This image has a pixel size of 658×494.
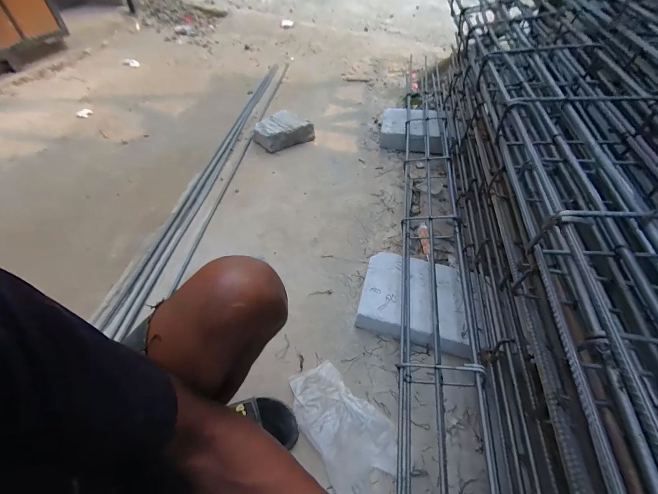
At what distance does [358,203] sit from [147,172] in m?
0.781

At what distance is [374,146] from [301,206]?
47.5 cm

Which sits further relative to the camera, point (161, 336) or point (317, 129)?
point (317, 129)

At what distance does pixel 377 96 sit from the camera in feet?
5.002

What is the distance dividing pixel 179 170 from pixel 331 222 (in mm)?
642

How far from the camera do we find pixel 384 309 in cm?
65.5

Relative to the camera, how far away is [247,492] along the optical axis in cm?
27.6

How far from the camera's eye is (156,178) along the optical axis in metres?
1.034

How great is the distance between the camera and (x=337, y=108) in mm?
1386

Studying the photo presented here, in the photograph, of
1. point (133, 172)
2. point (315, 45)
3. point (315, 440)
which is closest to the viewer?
point (315, 440)

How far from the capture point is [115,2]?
6.428ft

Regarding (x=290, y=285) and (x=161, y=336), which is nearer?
(x=161, y=336)

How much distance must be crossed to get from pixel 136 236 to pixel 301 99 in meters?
1.012

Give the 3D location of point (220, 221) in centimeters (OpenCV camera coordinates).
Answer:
(-34.4, -8.2, 90.8)

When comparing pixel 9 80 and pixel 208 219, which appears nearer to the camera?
pixel 208 219

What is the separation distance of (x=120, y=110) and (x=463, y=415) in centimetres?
156.8

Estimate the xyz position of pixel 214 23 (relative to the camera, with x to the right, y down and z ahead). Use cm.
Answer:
(-78.6, -153.9, 196.7)

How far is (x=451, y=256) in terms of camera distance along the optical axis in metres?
0.823

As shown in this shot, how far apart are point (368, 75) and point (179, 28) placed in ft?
4.222

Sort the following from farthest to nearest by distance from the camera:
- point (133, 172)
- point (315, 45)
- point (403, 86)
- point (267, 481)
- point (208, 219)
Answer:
point (315, 45) > point (403, 86) > point (133, 172) > point (208, 219) > point (267, 481)

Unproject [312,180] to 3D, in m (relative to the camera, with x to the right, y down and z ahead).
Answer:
(-0.059, -0.245, 1.050)

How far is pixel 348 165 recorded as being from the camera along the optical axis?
43.61 inches

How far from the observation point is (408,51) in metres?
1.894
